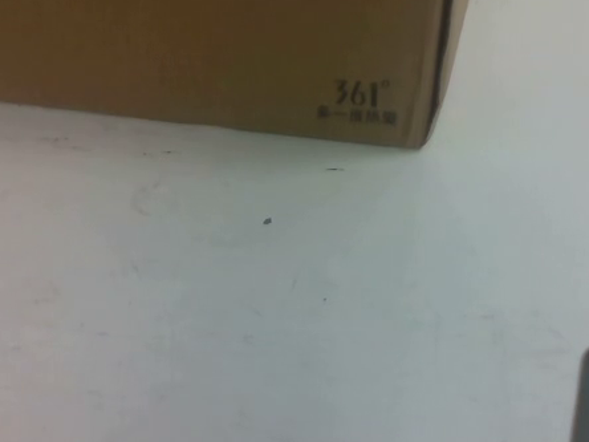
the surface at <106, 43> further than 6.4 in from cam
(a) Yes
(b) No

(a) Yes

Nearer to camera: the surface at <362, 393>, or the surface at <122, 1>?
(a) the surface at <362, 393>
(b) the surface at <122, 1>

(a) the surface at <362, 393>

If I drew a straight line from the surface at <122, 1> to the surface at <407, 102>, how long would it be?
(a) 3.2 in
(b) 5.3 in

(b) 5.3 in

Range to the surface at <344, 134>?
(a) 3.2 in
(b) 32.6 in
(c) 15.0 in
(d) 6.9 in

(c) 15.0 in

